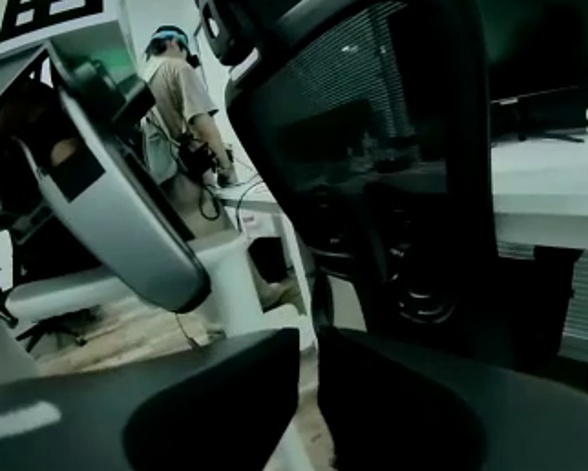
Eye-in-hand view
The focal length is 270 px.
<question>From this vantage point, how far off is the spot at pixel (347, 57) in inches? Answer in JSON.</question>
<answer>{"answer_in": 10.0}</answer>
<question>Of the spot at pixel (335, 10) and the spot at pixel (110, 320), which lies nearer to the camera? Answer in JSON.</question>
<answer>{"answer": "spot at pixel (335, 10)"}</answer>
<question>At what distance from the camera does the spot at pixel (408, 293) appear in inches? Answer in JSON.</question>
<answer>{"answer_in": 18.0}</answer>
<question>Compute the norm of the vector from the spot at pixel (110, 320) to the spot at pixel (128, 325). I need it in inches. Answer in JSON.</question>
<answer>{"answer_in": 11.0}</answer>
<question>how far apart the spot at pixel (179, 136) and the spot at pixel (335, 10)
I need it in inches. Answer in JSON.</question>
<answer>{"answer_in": 41.2}</answer>
